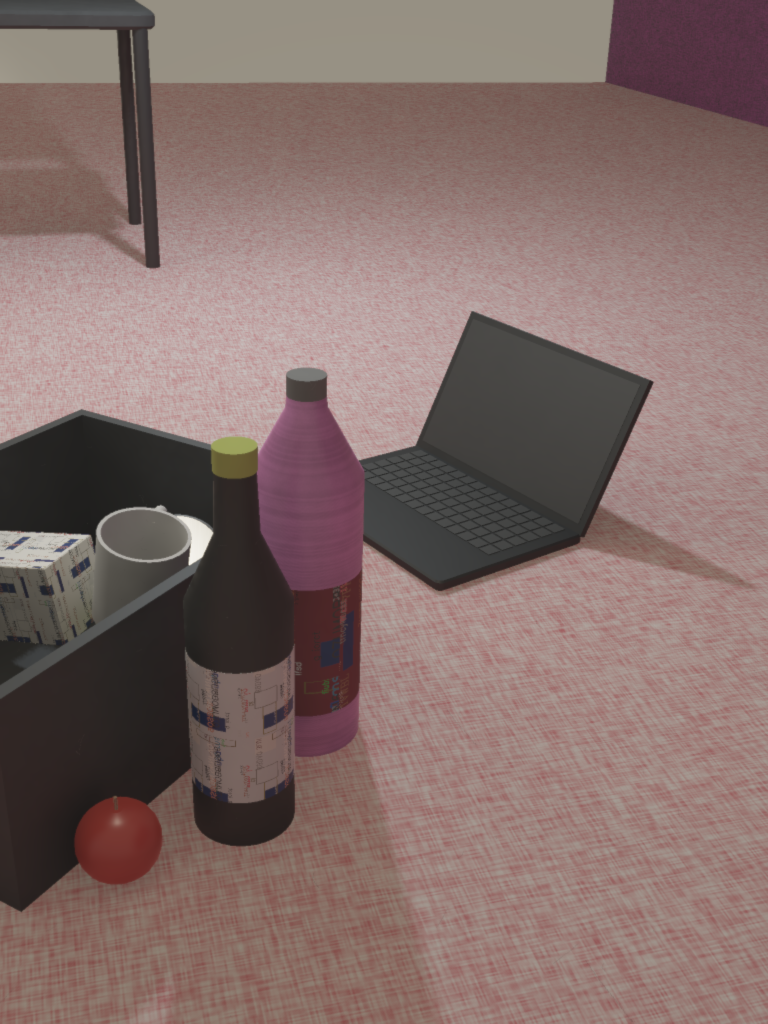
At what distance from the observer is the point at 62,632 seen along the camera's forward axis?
991 mm

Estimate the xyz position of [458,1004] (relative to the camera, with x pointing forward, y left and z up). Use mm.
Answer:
(748, -47, -309)

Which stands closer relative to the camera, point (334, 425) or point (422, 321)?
point (334, 425)

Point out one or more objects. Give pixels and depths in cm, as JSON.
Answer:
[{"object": "bottle", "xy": [317, 557], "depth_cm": 88.7}]

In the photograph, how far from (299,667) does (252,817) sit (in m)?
0.124

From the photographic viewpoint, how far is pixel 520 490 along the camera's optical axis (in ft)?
4.548

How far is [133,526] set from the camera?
0.988 metres

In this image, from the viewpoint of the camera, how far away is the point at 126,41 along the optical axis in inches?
97.58

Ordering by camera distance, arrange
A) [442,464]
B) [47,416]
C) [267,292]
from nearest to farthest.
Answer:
[442,464] → [47,416] → [267,292]

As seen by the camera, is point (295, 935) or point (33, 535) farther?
point (33, 535)

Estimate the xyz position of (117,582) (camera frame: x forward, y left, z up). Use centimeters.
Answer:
(93.7, 20.9, -5.5)

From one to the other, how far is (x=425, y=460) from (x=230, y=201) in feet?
5.349

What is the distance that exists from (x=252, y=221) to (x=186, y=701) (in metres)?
1.967

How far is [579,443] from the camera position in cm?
133.6

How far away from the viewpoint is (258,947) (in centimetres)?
78.5

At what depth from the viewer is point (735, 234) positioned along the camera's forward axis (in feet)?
8.967

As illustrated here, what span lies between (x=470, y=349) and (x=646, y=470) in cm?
27.0

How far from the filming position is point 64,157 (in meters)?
3.366
